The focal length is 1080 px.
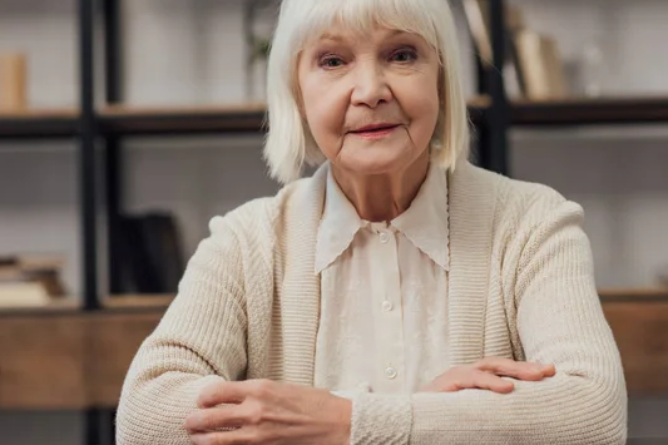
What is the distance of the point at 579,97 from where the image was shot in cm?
301

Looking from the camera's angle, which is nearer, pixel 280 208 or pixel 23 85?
pixel 280 208

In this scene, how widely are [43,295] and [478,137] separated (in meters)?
1.29

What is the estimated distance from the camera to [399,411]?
1172 millimetres

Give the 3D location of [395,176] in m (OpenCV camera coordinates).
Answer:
(0.09, -0.07, 1.52)

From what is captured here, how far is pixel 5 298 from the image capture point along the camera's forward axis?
295cm

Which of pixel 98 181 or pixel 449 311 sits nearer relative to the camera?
pixel 449 311

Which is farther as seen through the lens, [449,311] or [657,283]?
[657,283]

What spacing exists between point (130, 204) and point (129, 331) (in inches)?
22.2

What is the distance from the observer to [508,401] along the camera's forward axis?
1.20 m

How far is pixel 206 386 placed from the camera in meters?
1.25

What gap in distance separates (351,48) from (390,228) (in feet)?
0.92

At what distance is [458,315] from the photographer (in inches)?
57.7

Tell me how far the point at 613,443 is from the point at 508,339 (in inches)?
12.0

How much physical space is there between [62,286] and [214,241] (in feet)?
5.47

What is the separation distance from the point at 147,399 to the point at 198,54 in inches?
84.4

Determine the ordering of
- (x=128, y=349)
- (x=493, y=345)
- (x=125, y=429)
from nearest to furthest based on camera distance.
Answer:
1. (x=125, y=429)
2. (x=493, y=345)
3. (x=128, y=349)

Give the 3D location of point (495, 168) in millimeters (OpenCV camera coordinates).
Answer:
(431, -144, 2879)

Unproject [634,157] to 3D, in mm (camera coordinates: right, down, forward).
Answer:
(900, -195, 3238)

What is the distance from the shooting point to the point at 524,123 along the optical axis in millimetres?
3094

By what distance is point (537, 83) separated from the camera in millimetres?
2961

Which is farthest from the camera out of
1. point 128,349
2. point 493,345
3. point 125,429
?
point 128,349

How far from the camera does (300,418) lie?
1.17 m
